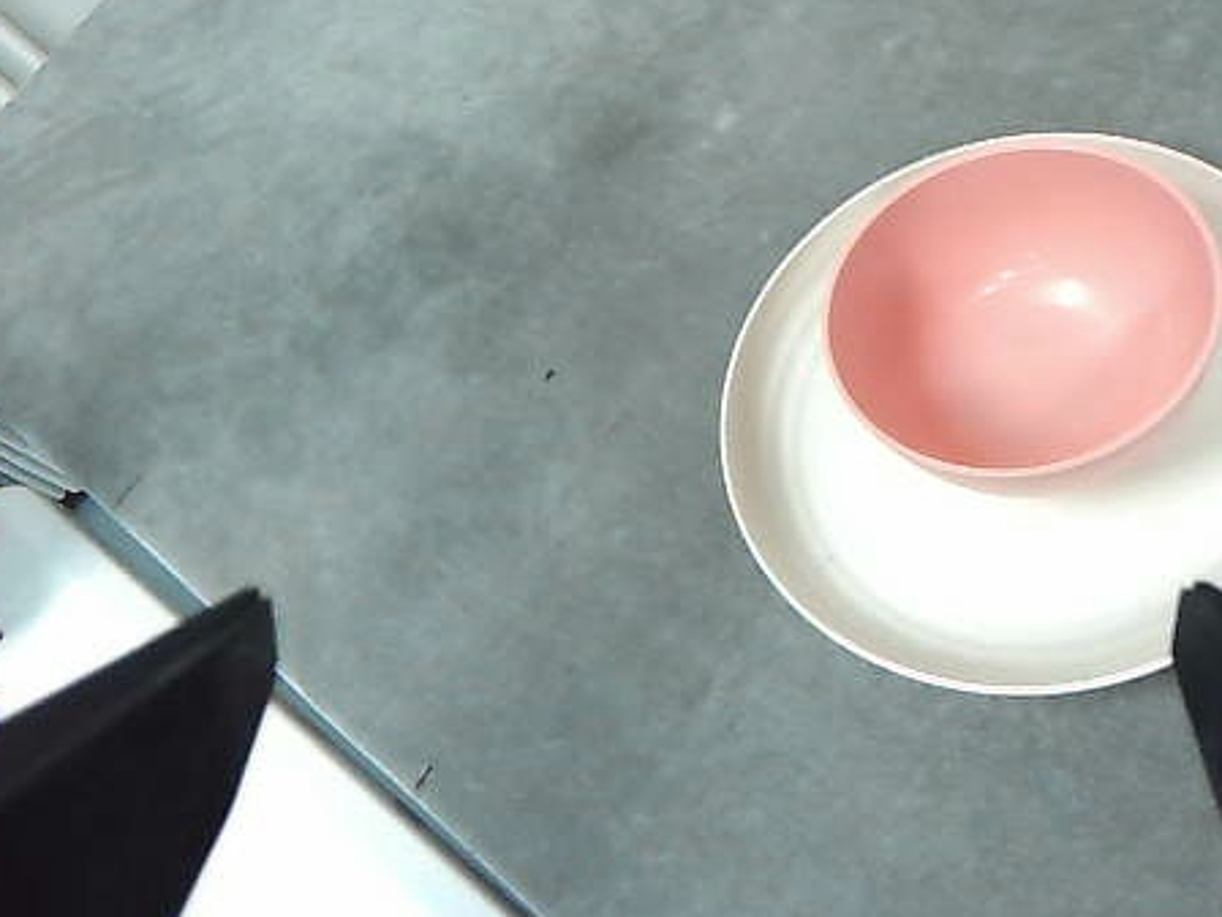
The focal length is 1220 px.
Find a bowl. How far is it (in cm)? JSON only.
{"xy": [1024, 308], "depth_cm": 43.1}
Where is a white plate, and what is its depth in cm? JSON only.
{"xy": [1032, 586], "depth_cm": 38.4}
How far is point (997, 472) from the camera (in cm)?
35.9
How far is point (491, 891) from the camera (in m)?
0.406
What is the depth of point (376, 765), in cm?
44.0
